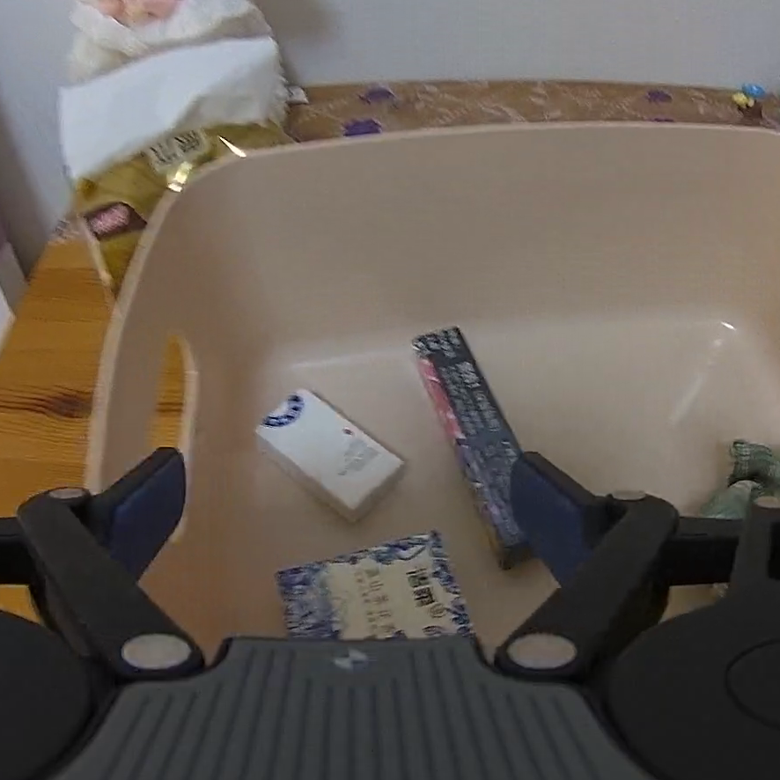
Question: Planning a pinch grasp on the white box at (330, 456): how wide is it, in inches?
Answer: 1.3in.

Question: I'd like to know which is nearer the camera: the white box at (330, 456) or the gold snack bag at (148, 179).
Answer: The white box.

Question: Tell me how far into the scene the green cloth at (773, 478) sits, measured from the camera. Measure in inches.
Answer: 8.8in.

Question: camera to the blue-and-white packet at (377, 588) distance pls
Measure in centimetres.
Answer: 21.8cm.

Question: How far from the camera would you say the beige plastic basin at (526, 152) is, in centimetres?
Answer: 25.9cm.

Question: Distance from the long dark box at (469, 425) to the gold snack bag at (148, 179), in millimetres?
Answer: 209mm.

